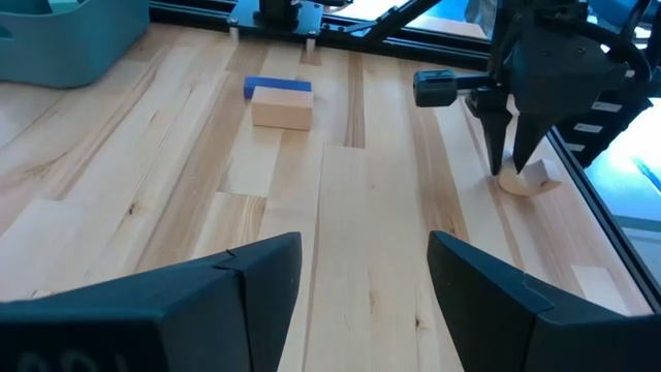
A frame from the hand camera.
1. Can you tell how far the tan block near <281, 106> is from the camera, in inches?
13.3 in
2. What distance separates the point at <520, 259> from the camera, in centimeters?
28.2 cm
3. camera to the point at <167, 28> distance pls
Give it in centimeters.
46.2 cm
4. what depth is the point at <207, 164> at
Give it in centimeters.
30.4 cm
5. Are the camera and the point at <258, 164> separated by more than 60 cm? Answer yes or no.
No
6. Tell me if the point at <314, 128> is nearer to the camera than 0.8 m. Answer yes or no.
Yes
